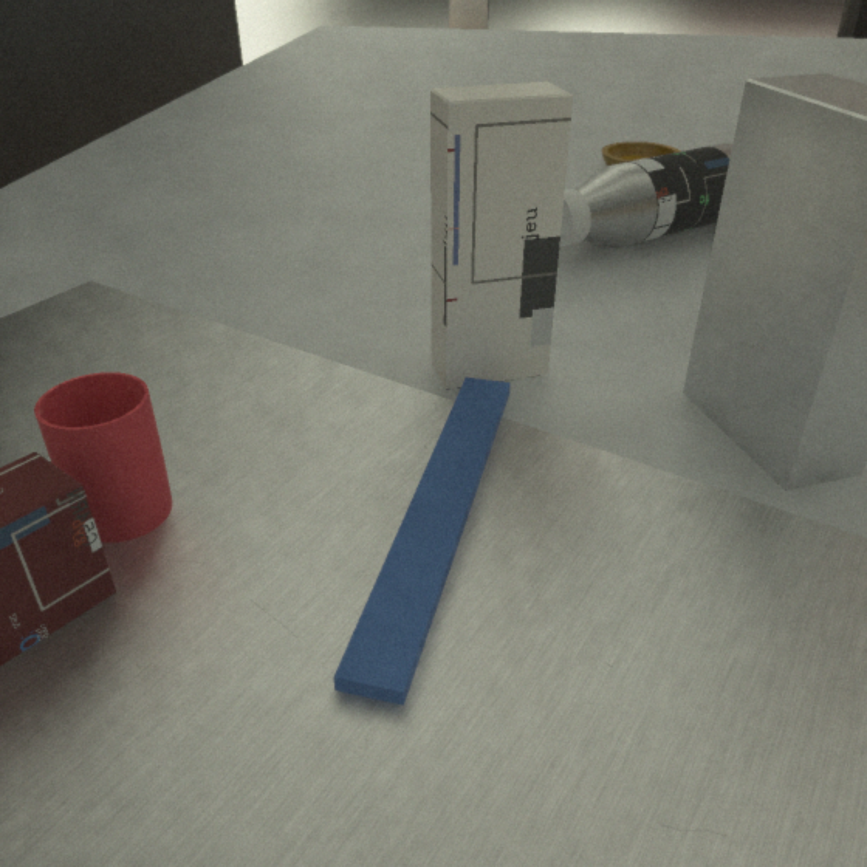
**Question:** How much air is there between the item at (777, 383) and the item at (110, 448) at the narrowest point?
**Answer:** Approx. 21 centimeters

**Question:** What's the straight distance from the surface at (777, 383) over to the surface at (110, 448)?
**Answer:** Approx. 22 centimeters

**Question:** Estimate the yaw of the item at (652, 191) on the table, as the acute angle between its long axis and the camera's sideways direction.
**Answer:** Approx. 31 deg

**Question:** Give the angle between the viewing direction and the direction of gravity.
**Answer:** Approx. 56 deg

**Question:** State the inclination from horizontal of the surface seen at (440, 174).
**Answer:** Approx. 90 deg

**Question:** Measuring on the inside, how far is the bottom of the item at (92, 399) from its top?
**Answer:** Approx. 4 centimeters

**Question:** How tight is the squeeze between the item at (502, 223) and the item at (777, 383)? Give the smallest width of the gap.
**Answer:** Approx. 6 centimeters

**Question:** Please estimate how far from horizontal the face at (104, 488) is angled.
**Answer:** Approx. 89 deg

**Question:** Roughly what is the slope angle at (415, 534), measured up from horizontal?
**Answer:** Approx. 0 deg

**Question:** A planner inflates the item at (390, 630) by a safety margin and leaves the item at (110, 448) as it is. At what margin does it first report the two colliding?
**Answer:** Approx. 8 centimeters

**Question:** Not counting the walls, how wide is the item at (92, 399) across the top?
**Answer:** Approx. 3 centimeters

